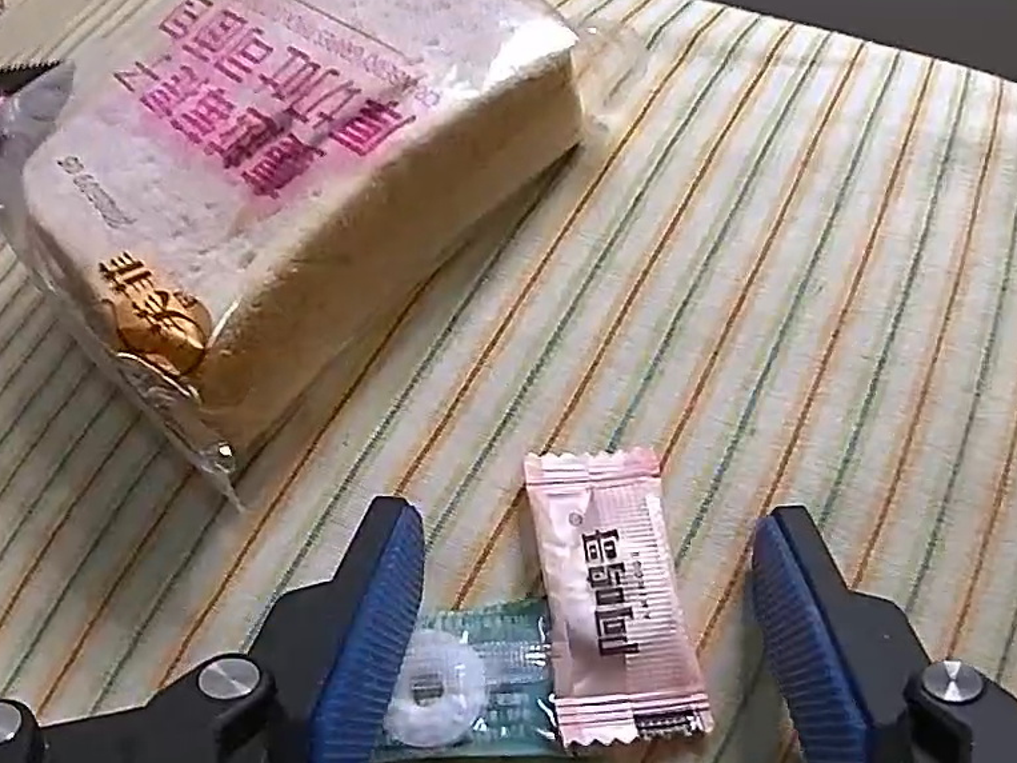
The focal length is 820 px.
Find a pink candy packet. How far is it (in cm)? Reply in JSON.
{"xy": [623, 654], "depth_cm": 11.2}
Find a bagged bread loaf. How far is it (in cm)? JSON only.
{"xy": [259, 167], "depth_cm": 13.7}
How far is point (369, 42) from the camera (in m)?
0.152
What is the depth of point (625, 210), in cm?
16.6
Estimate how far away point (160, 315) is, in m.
0.117
